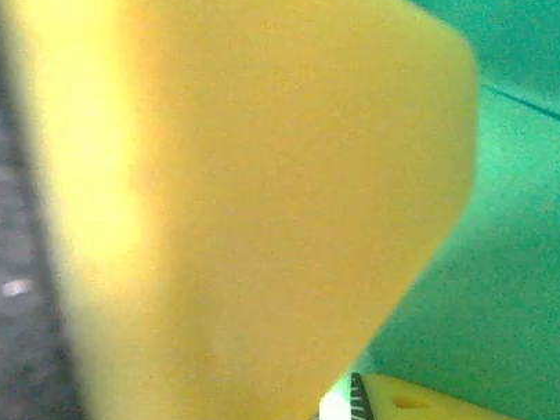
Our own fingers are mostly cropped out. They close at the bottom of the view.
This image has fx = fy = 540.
Relative to my fingertips, how far to the side is the yellow block at column 250, row 118?
left 5 mm
How much do I need to move up or down, in my own frame, to center the gripper on the yellow block at column 250, row 118?
A. up 64 mm B. down 64 mm
A
Looking at this photo, what's the depth of the yellow block at column 250, row 118?
A. 50 mm B. 93 mm C. 26 mm
C
